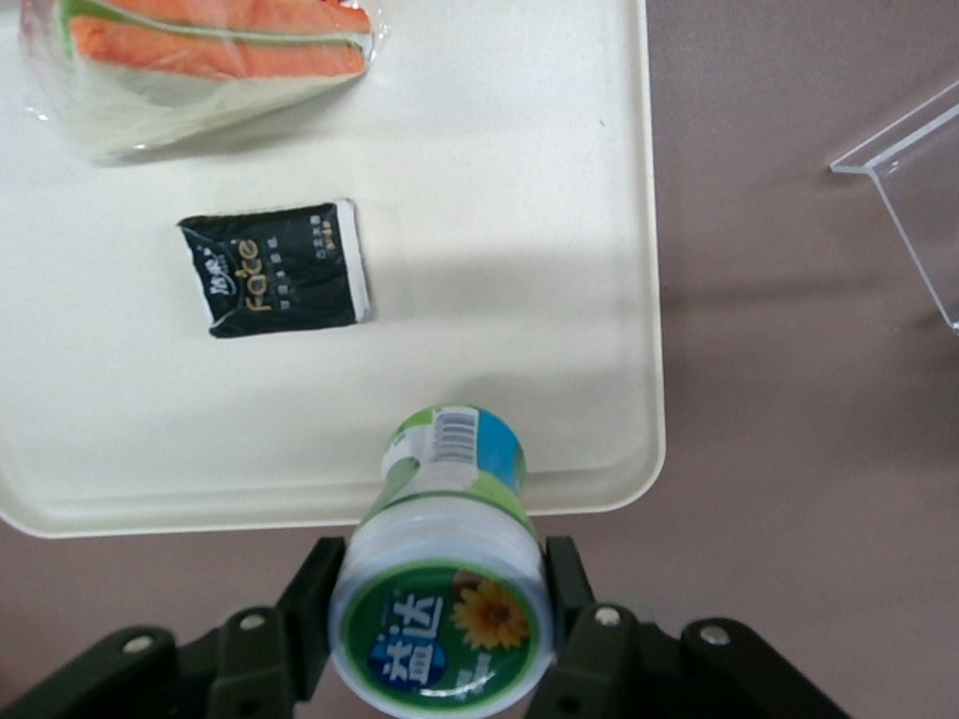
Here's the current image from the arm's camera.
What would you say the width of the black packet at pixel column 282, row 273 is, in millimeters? About 72 mm across.
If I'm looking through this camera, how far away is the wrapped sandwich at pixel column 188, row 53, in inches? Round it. Around 7 in.
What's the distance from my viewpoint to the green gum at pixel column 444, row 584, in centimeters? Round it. Approximately 13 cm.
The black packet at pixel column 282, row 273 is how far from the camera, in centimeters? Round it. That's 25 cm.
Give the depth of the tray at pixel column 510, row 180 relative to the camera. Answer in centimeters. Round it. Around 26 cm.
